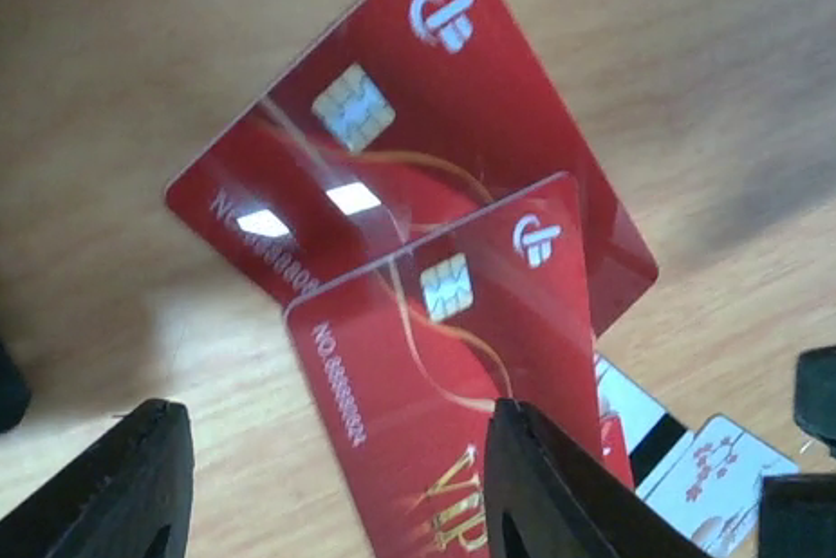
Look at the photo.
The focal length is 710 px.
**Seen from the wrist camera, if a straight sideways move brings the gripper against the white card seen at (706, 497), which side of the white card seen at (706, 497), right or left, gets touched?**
left

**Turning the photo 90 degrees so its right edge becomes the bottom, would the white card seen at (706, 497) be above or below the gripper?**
below

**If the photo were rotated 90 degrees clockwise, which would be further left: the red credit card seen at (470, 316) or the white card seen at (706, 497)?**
the white card

